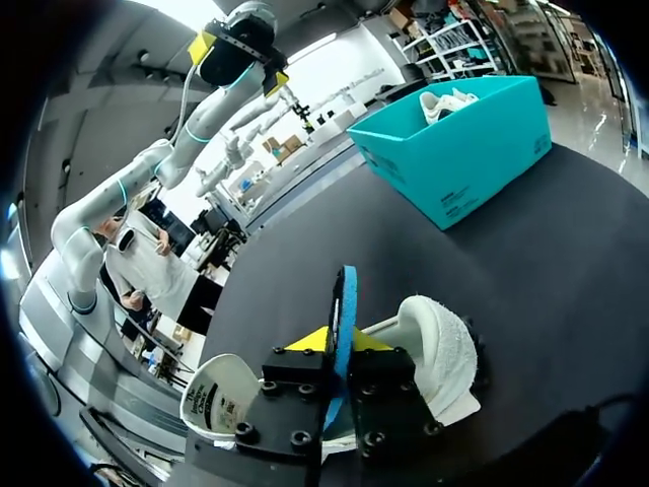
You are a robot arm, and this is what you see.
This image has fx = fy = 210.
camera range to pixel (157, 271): 0.859 meters.
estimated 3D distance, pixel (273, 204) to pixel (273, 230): 0.461 meters.
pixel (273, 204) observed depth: 1.147 meters.
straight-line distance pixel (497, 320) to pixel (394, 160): 0.240 meters.
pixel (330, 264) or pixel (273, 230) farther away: Pixel (273, 230).
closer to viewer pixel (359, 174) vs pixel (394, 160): Pixel (394, 160).
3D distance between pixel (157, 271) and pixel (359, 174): 1.158 meters.
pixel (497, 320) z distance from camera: 0.152 meters.
